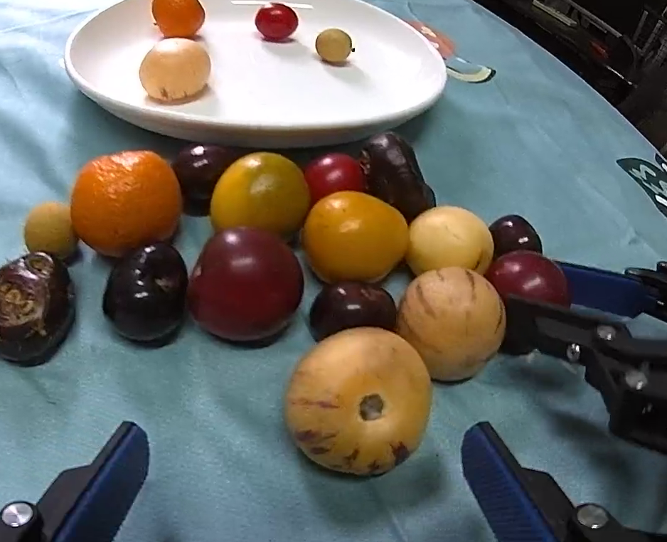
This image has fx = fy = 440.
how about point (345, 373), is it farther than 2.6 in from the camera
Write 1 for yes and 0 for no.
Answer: 1
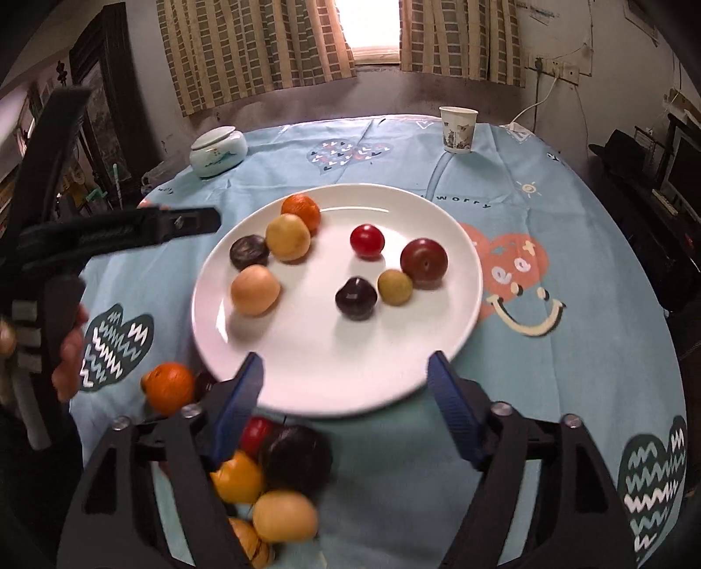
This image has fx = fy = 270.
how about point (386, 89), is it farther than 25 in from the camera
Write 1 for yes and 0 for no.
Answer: 1
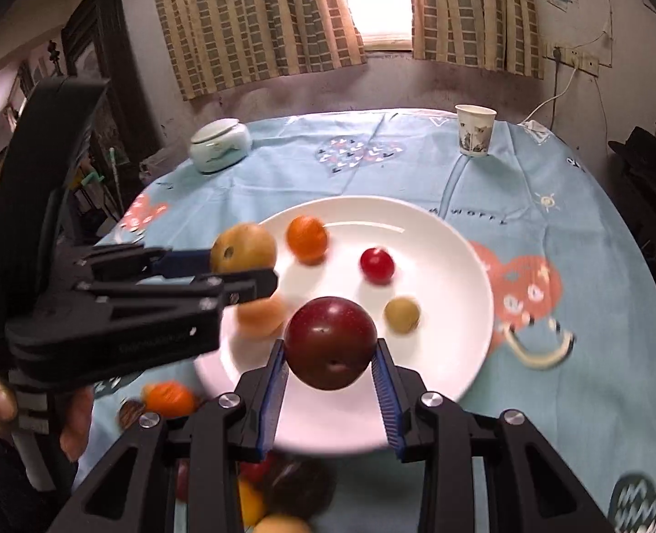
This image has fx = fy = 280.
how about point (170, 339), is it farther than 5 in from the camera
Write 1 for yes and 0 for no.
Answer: 0
